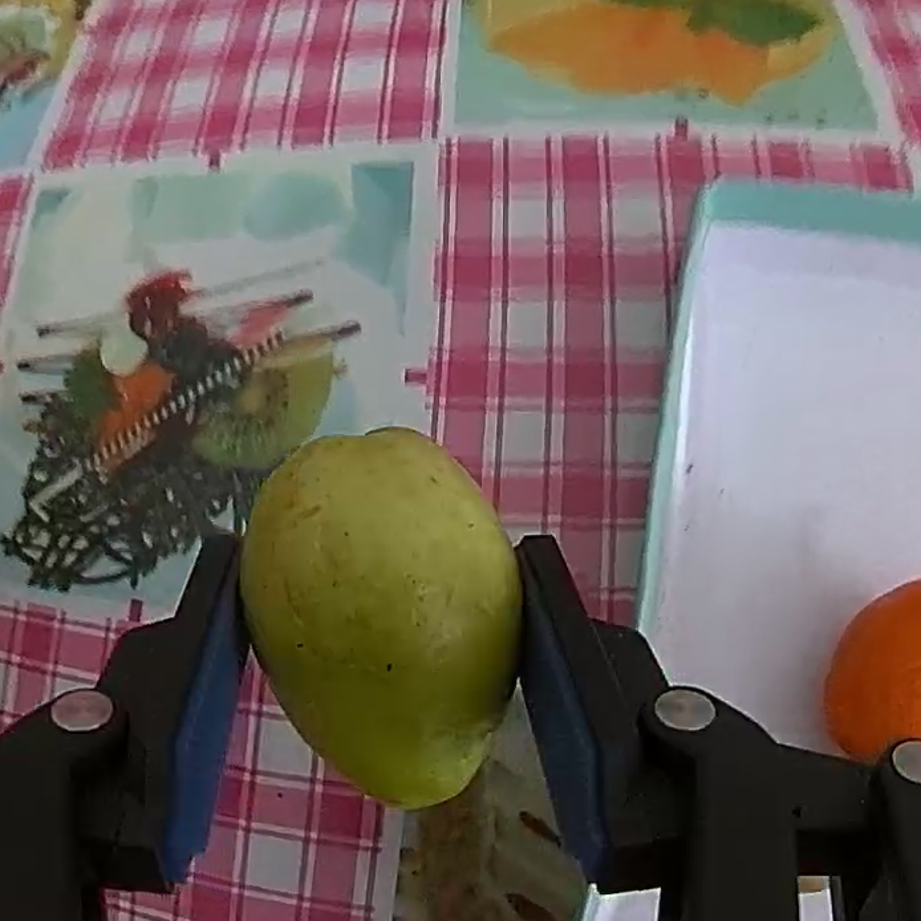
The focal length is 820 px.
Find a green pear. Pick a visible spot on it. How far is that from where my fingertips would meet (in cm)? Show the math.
Where the fingertips would meet: at (378, 574), depth ~ 12.9 cm
Green pear: at (384, 613), depth ~ 9.4 cm
Forward = object depth - fingertip depth = 9.4 - 12.9 = -3.5 cm
Right of the fingertips ~ 0.0 cm
Down from the fingertips ~ -0.5 cm
Total distance = sqrt(forward**2 + right**2 + down**2) = sqrt((-3.5)**2 + 0.0**2 + (-0.5)**2) = 3.5 cm
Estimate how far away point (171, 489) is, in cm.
18.6
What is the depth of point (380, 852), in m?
0.143
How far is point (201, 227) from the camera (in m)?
0.212
